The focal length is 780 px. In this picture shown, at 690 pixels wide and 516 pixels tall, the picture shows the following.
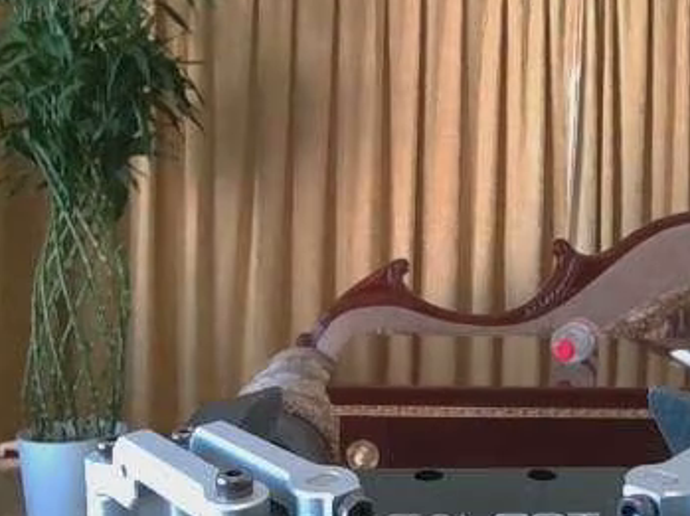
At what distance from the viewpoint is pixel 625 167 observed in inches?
125.03

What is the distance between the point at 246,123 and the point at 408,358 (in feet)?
7.031

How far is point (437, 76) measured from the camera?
3.184m

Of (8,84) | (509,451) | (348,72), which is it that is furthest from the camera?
(348,72)

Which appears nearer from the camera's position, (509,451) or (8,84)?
(509,451)

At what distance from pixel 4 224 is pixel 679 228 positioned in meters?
2.614

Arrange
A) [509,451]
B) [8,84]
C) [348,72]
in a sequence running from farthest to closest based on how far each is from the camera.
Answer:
[348,72] > [8,84] > [509,451]

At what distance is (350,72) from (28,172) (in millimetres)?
1279

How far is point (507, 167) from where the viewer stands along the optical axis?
3.191 meters

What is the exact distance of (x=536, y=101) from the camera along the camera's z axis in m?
3.135

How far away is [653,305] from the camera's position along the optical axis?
2.416 metres

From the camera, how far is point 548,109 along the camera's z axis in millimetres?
3160

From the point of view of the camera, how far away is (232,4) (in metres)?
3.215

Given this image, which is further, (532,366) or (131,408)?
(131,408)

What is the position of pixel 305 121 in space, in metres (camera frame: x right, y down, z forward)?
(-0.159, -0.564, 3.230)

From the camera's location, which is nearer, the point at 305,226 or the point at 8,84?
the point at 8,84

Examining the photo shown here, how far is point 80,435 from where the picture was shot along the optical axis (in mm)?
2566

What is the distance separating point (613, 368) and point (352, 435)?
16.41 inches

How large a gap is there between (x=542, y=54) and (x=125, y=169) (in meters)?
1.706

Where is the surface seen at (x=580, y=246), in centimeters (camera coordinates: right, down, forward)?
(96.6, -4.8, 312.4)

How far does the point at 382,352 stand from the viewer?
130.6 cm

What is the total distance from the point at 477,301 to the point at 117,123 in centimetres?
153.7

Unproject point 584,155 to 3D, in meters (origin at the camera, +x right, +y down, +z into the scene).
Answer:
(0.996, -0.428, 3.151)
